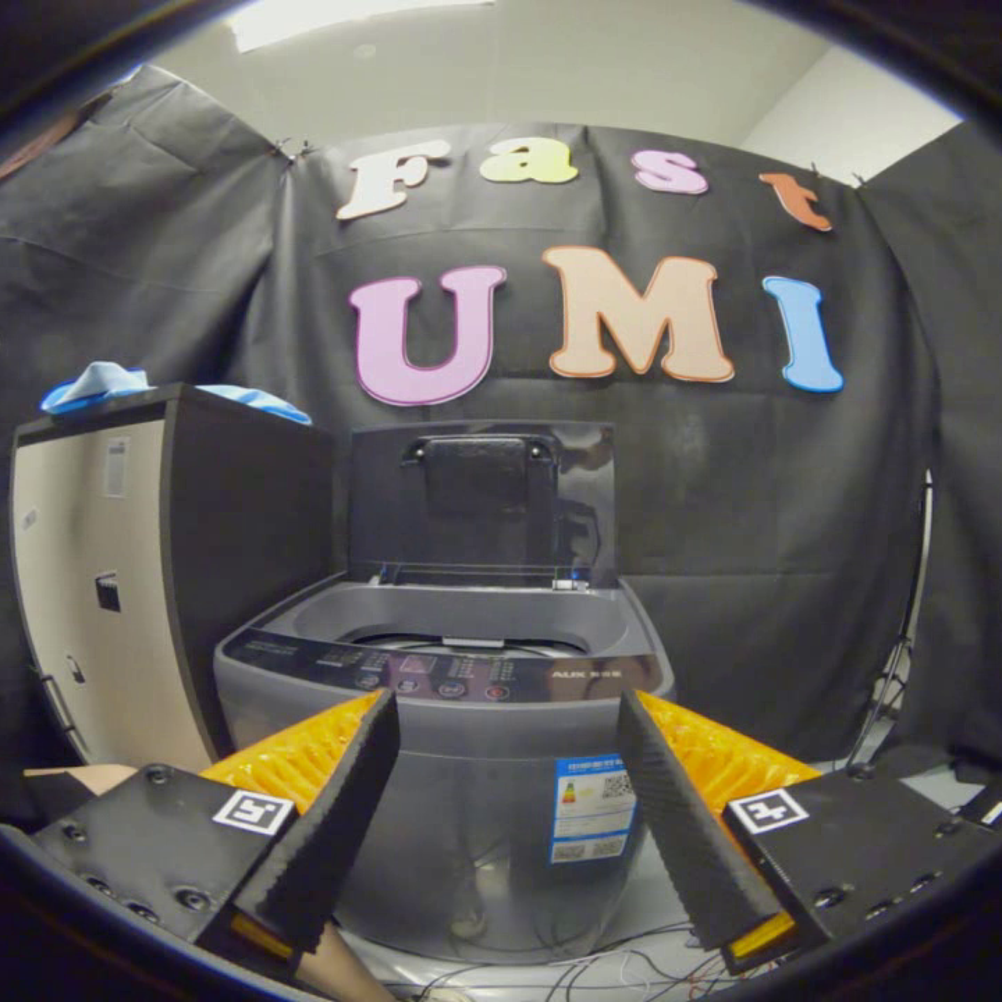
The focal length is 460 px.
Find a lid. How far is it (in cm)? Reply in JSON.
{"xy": [482, 496], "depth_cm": 55.3}
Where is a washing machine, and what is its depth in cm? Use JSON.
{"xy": [482, 617], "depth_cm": 52.4}
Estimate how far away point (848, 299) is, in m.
0.671
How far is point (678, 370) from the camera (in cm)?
70.0
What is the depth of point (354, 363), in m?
0.771
